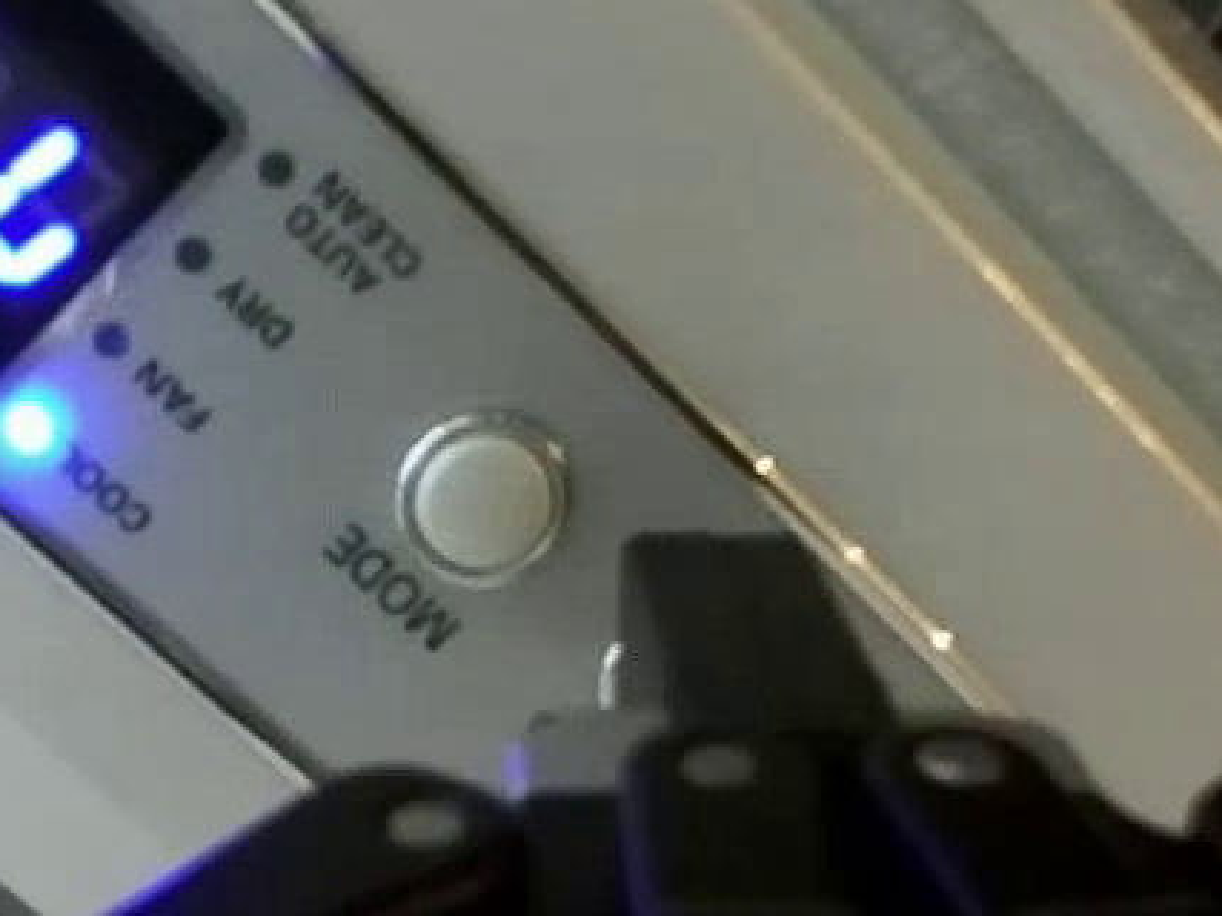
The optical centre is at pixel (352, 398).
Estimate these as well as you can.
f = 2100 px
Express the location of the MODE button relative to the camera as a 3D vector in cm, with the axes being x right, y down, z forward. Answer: (1.1, 0.9, 17.9)
